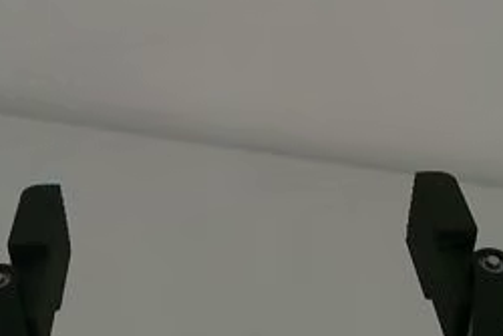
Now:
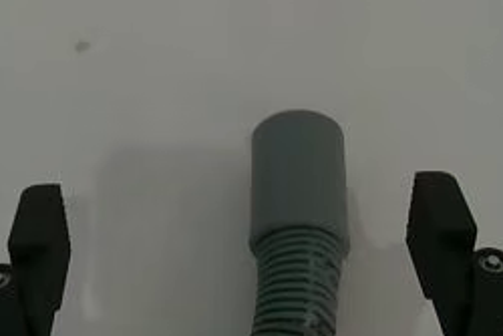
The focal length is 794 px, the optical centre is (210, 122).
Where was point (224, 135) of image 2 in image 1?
out of view
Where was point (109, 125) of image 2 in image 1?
out of view
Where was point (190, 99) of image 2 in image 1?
out of view
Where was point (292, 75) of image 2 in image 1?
out of view
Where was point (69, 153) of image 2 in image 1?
out of view
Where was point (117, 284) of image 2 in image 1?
out of view
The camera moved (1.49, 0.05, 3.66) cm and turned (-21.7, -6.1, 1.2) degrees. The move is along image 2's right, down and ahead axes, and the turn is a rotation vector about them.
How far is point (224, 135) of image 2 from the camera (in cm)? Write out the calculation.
In image 1: out of view, so can't triangulate
Estimated depth ≈ 26.8 cm
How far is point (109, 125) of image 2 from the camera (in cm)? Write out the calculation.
In image 1: out of view, so can't triangulate
Estimated depth ≈ 27.2 cm
